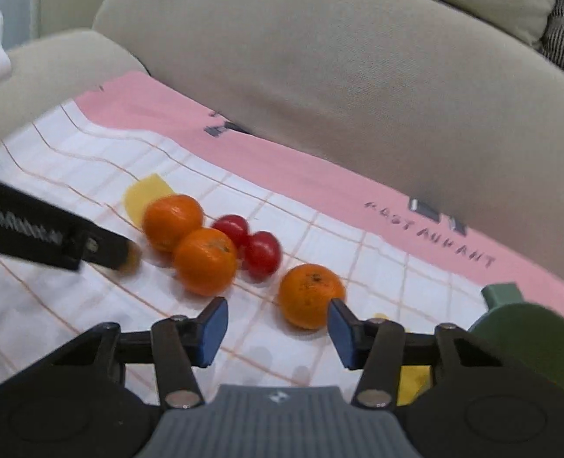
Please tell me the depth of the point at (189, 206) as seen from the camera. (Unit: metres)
It's about 0.228 m away.

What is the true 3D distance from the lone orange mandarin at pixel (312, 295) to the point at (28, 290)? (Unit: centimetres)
About 20.1 cm apart.

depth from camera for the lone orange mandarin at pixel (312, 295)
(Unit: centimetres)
About 20.0 cm from the camera.

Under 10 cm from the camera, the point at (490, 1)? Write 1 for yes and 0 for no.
0

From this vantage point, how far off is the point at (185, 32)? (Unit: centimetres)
43.2 cm.

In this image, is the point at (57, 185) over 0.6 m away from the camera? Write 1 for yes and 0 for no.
0

